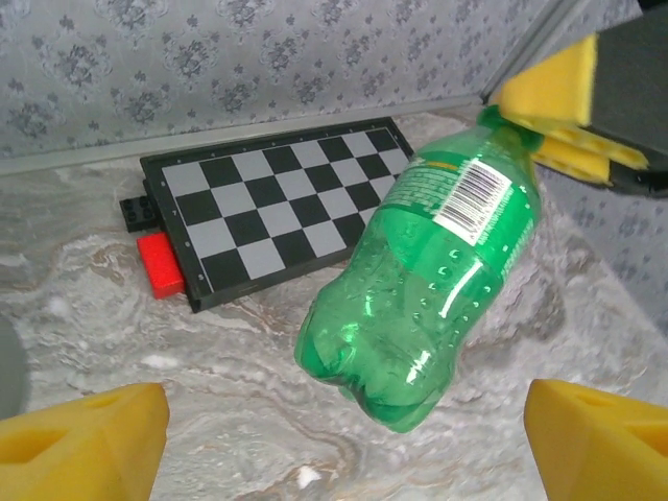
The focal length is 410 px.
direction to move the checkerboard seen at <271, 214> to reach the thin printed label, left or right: right
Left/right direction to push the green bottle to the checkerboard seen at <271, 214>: left.
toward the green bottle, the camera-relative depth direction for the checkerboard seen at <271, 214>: closer
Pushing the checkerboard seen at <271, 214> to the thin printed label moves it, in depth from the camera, closer
